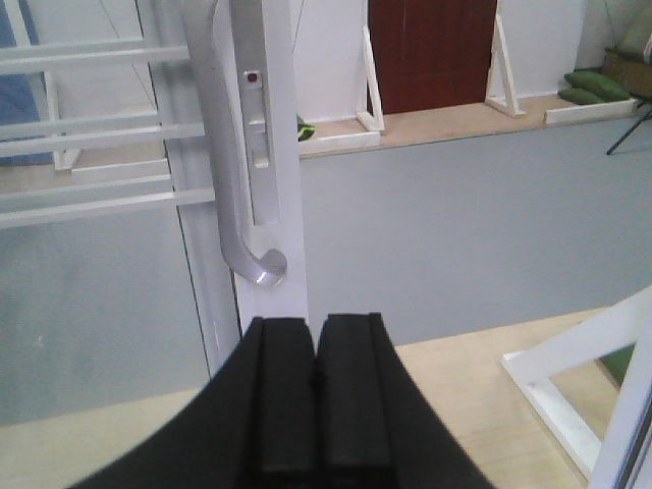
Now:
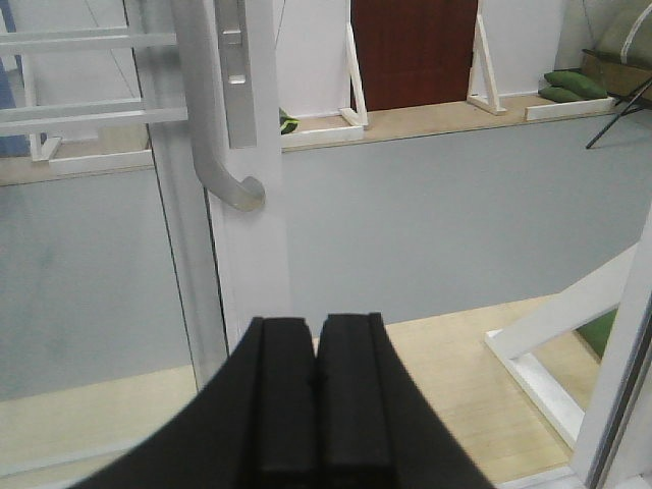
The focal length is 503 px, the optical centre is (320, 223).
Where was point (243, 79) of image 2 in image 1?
[267, 162]
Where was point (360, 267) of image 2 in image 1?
[376, 282]
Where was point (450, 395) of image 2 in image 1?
[467, 420]
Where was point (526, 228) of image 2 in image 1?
[544, 241]
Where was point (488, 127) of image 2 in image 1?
[506, 131]
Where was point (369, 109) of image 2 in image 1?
[386, 112]
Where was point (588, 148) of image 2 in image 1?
[609, 153]
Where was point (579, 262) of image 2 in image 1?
[598, 278]
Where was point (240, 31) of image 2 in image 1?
[265, 119]
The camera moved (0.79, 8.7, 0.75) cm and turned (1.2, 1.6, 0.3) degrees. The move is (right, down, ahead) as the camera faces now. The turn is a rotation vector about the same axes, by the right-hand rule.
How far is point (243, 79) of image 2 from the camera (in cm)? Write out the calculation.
In image 1: (267, 162)
Lens distortion: small
With the camera's turn undone = (267, 162) rotated by (-1.2, -1.6, -0.3) degrees = (253, 173)
Shift in y = 173 − 79 = 94 px
Pixels from centre = 173 − 223 = -50 px
Depth = (focal length × move down − pixels from centre × move ahead) / shift = (503 × 8.7 − (-50) × 0.75) / 94 = (4376.1 − (-37.5)) / 94 = 4413.6 / 94 = 47.0 cm
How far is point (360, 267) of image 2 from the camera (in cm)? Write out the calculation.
In image 1: (376, 282)
Lens distortion: small
With the camera's turn undone = (376, 282) rotated by (-1.2, -1.6, -0.3) degrees = (362, 292)
Shift in y = 292 − 267 = 25 px
Pixels from centre = 292 − 223 = 69 px
Depth = (focal length × move down − pixels from centre × move ahead) / shift = (503 × 8.7 − 69 × 0.75) / 25 = (4376.1 − 51.75) / 25 = 4324.35 / 25 = 173.0 cm
